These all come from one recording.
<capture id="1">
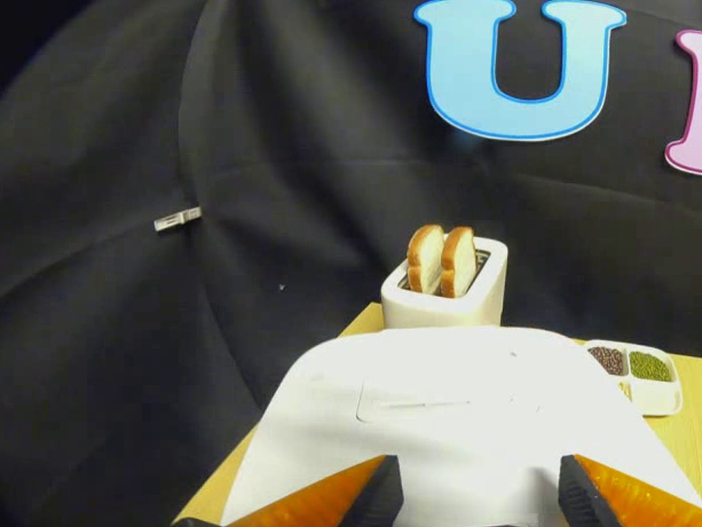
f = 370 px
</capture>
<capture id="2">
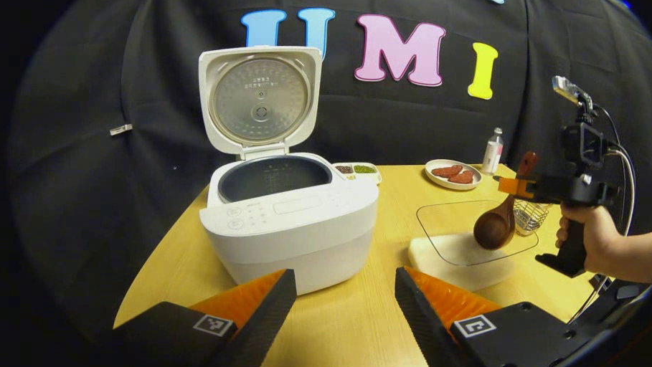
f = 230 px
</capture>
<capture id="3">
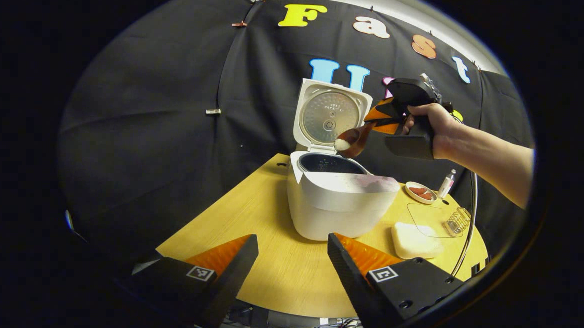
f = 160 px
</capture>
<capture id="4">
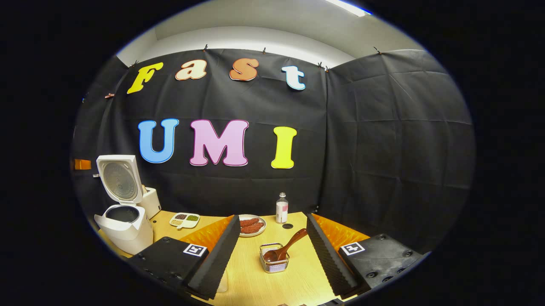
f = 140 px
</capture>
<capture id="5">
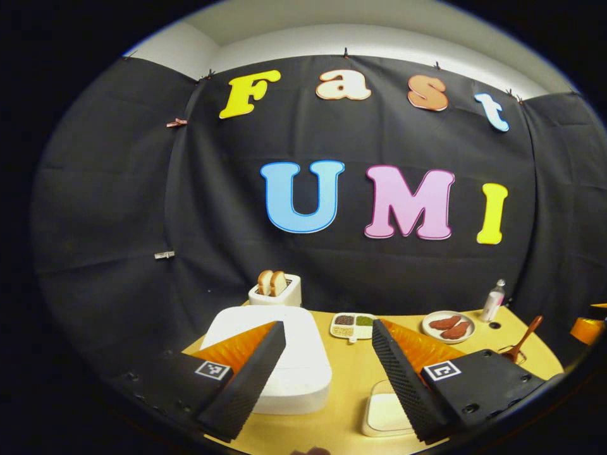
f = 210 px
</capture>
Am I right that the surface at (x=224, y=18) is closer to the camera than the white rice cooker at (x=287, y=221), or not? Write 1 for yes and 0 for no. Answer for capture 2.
0

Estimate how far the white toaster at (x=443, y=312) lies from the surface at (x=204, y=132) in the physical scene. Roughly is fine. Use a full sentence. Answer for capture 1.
The distance separating the surface at (x=204, y=132) and the white toaster at (x=443, y=312) is roughly 648mm.

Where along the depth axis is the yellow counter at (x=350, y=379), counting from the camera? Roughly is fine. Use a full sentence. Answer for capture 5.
The yellow counter at (x=350, y=379) has a depth from the camera of 362mm.

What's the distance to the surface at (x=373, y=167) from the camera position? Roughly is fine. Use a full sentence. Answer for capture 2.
The picture puts the surface at (x=373, y=167) at a depth of 783mm.

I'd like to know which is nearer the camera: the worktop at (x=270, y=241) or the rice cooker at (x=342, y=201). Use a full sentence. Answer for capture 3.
Weighing the worktop at (x=270, y=241) against the rice cooker at (x=342, y=201) for camera distance, the nearer is the rice cooker.

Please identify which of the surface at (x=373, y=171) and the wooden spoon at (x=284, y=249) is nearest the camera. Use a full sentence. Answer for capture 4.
Comparing the surface at (x=373, y=171) with the wooden spoon at (x=284, y=249), the nearer to the camera is the wooden spoon at (x=284, y=249).

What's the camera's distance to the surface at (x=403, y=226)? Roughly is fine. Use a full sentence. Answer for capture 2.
The distance from the camera to the surface at (x=403, y=226) is 506mm.

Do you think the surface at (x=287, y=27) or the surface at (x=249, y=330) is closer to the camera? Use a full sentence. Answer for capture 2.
Of the surface at (x=249, y=330) and the surface at (x=287, y=27), the one nearer the lens is the surface at (x=249, y=330).

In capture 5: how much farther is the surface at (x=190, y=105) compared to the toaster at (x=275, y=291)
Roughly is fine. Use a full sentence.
How much farther the surface at (x=190, y=105) is than the toaster at (x=275, y=291) from the camera: 150mm.

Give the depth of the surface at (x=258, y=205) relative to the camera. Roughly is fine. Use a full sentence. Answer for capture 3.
The camera sees the surface at (x=258, y=205) at a depth of 442mm.

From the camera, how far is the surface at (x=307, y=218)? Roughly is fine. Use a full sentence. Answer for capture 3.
From where the picture was taken, the surface at (x=307, y=218) is about 309mm away.

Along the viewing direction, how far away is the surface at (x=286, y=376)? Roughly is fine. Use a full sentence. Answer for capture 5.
Looking through the camera, the surface at (x=286, y=376) is about 227mm away.

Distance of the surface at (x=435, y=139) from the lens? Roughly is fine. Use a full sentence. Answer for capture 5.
The range from the camera to the surface at (x=435, y=139) is 622mm.

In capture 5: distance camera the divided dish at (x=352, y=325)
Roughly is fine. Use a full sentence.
Looking through the camera, the divided dish at (x=352, y=325) is about 610mm away.

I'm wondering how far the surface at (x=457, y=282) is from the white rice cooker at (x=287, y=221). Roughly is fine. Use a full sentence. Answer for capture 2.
As the crow flies, the white rice cooker at (x=287, y=221) to the surface at (x=457, y=282) is 305mm.

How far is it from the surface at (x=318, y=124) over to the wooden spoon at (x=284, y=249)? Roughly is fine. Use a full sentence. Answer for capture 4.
distance from the surface at (x=318, y=124) to the wooden spoon at (x=284, y=249) is roughly 1015mm

